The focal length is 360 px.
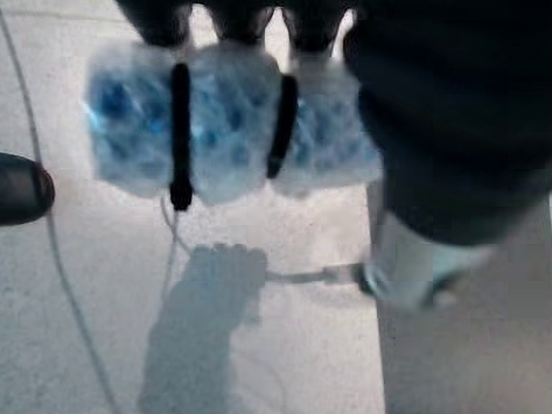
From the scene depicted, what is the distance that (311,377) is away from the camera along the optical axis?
0.42 m

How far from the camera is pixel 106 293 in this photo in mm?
370

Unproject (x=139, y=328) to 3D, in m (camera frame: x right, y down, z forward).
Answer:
(-0.142, 0.127, 0.375)

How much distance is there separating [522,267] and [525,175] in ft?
1.74

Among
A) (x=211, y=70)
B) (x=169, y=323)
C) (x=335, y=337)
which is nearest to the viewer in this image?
(x=211, y=70)

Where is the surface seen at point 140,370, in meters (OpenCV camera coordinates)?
(-0.141, 0.171, 0.371)

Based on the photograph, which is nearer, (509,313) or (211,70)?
(211,70)

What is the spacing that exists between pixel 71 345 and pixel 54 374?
0.03 metres

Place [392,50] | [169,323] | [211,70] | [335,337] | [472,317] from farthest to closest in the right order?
1. [472,317]
2. [335,337]
3. [169,323]
4. [211,70]
5. [392,50]

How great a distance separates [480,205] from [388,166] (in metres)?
0.03

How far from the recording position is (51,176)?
1.220 ft

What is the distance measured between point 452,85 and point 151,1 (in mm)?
74

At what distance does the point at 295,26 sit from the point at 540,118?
0.08m

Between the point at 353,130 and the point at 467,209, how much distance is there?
0.05m

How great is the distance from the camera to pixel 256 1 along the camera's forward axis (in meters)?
0.09

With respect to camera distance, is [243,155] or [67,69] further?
[67,69]

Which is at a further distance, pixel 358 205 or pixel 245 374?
pixel 358 205

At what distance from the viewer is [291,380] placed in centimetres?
41.3

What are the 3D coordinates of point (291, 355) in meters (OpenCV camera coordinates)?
(0.018, 0.176, 0.416)

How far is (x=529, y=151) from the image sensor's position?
8.7cm

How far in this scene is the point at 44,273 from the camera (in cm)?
35.9

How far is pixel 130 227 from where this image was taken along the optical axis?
38.3 cm

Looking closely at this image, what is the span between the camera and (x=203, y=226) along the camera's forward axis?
40.3 centimetres
